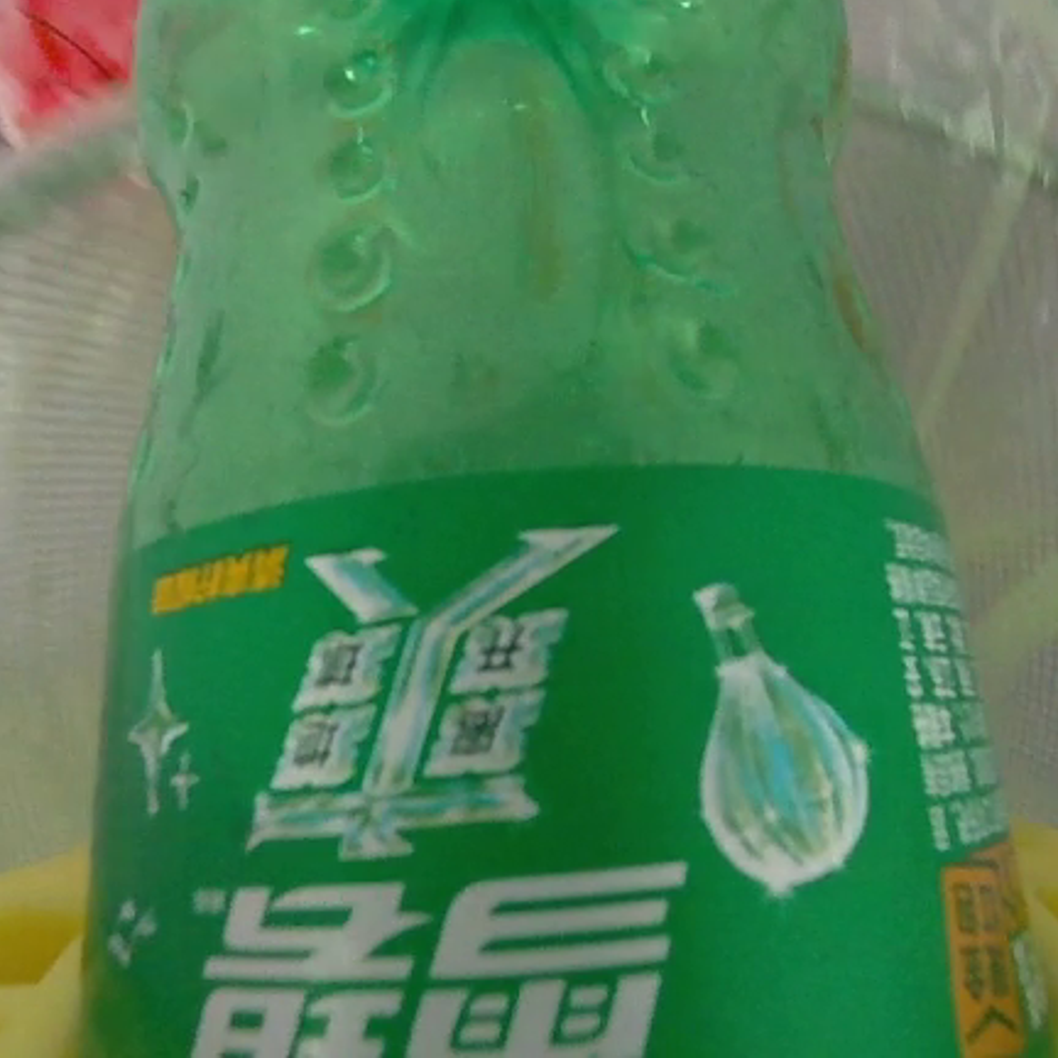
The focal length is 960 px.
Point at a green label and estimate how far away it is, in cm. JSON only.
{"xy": [579, 762], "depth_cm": 5.2}
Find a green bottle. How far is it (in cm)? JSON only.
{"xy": [547, 716], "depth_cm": 5.3}
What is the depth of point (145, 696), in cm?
6.2
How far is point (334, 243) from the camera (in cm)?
7.0
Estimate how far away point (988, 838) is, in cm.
6.3
